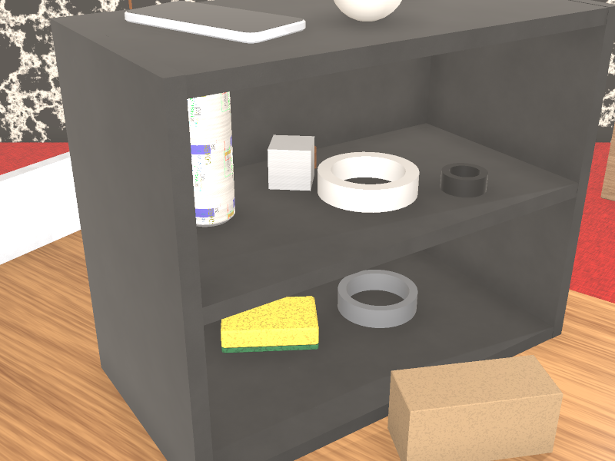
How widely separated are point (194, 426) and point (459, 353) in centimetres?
33.8

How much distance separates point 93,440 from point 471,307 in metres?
0.46

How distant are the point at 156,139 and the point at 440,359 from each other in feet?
1.44

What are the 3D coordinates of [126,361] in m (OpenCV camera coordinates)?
(-0.178, 0.129, 0.747)

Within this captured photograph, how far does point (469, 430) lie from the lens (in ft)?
2.27

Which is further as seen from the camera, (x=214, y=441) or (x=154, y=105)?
(x=214, y=441)

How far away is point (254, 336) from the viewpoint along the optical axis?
0.83 meters

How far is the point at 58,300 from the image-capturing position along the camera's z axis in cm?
96.8

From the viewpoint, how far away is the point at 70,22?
0.66 meters

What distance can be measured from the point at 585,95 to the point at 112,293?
0.51 m

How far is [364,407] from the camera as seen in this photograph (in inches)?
29.82

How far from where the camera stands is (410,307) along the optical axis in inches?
35.05

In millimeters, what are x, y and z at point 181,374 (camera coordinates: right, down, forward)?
(-101, 116, 614)

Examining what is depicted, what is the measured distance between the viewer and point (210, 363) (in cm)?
82.2

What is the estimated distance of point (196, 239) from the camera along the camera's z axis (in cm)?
55.8

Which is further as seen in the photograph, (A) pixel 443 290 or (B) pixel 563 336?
(A) pixel 443 290

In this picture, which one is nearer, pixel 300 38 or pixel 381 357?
pixel 300 38
